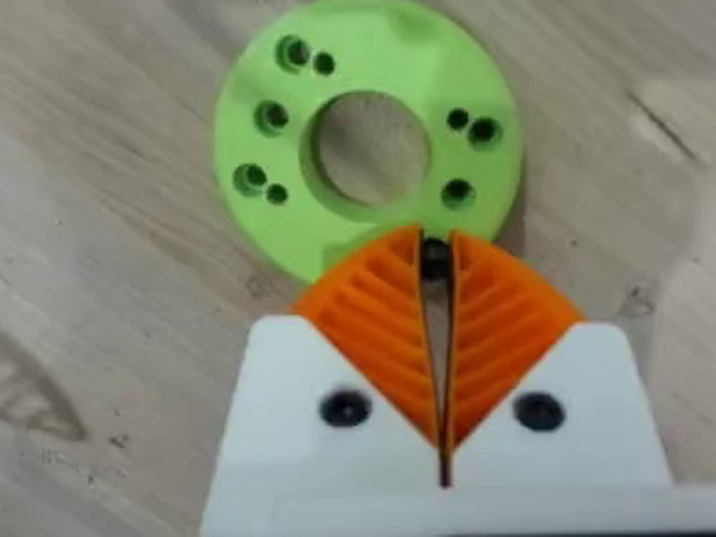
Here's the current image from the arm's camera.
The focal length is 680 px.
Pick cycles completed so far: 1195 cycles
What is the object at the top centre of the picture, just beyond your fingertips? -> A green ring with holes
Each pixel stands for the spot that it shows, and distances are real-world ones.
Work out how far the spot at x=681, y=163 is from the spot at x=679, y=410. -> 8.7 cm
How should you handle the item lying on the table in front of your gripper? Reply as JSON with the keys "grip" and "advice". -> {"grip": "pinch the rim between the central hole and the outer edge", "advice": "close the fingers gently, check the hold, then lift straight up and keep it level"}
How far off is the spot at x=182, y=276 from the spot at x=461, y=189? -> 9.8 cm
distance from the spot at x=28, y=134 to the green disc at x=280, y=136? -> 8.8 cm
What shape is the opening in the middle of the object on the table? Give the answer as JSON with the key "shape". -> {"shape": "circle"}
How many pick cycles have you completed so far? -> 1195 cycles
